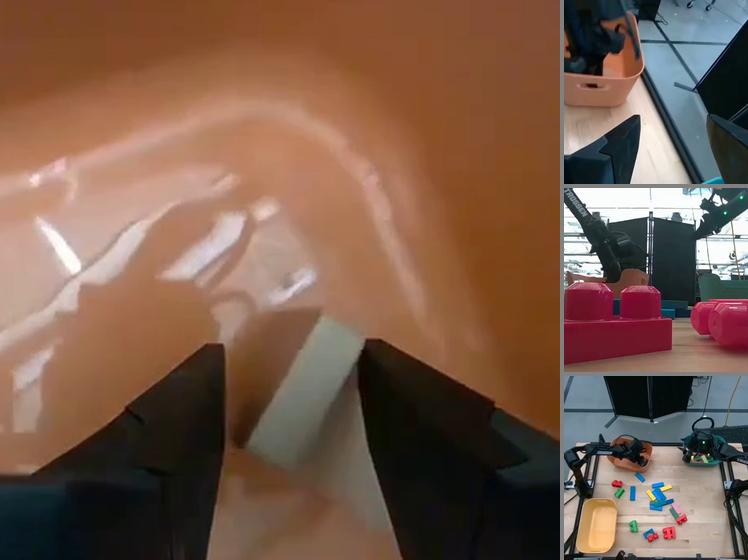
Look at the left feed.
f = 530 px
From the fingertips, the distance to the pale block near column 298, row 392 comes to 5 millimeters.
